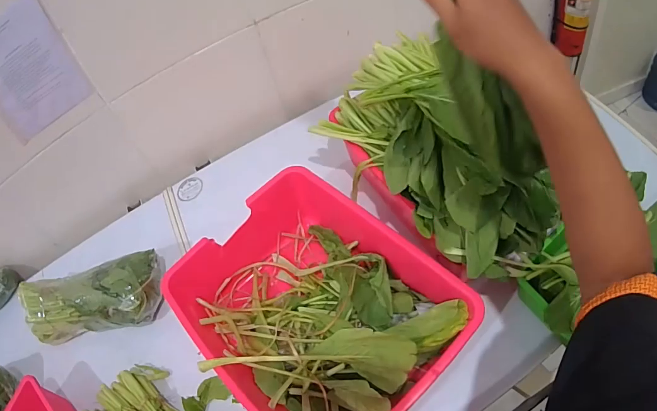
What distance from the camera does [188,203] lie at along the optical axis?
3.093 feet

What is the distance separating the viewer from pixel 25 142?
2.348 feet

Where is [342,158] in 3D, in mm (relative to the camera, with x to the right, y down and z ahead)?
(32, -110, 920)

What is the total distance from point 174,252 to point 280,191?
0.335 meters

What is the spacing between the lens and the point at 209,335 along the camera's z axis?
637 millimetres

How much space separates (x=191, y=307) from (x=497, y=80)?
2.035 feet

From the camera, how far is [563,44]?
1.364 m

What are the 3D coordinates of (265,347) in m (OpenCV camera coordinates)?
(-0.107, 0.239, 0.619)

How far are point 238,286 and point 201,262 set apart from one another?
4.34 inches

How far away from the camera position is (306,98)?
41.15 inches

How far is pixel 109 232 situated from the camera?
38.40 inches

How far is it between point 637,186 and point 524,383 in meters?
0.440

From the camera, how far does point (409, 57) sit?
0.672m

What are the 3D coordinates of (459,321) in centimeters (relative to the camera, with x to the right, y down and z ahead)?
(20.0, 18.0, 55.9)

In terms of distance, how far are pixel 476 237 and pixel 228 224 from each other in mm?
571

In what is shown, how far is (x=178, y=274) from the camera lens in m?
0.655

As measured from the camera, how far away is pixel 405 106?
25.97 inches
